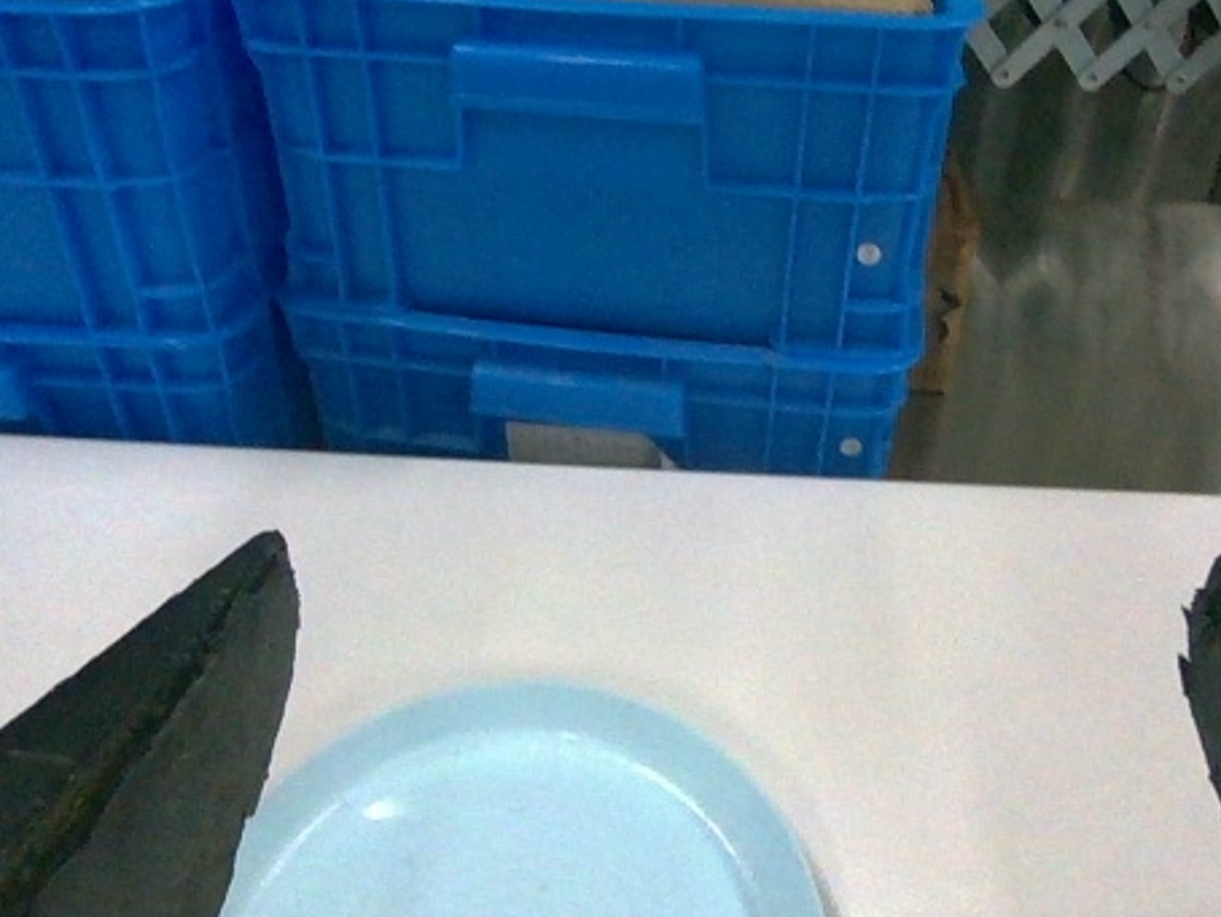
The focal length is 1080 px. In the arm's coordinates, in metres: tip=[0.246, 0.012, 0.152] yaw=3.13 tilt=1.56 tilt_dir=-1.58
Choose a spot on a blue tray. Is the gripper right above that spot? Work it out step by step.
Blue tray: pixel (525, 834)
Going straight down, the gripper lands: below the picture
Offset right in the picture ≈ -0.050 m
Offset up in the picture ≈ 0.138 m
Picture right, in the arm's axes = (cos(yaw), sin(yaw)) = (cos(3.13), sin(3.13)) = (-1.000, 0.012)
Picture up, in the arm's axes = (-sin(yaw), cos(yaw)) = (-0.012, -1.000)
Move = offset right × picture right + offset up × picture up = -0.050 × (-1.000, 0.012) + 0.138 × (-0.012, -1.000) = (0.048, -0.139) m
New position = tip + move = (0.246, 0.012) + (0.048, -0.139) = (0.294, -0.127) m
Distance to move = √(0.048² + (-0.139)²) = 0.147 m
Lined up (within 0.02 m)? 0.147 ≥ 0.02, so no
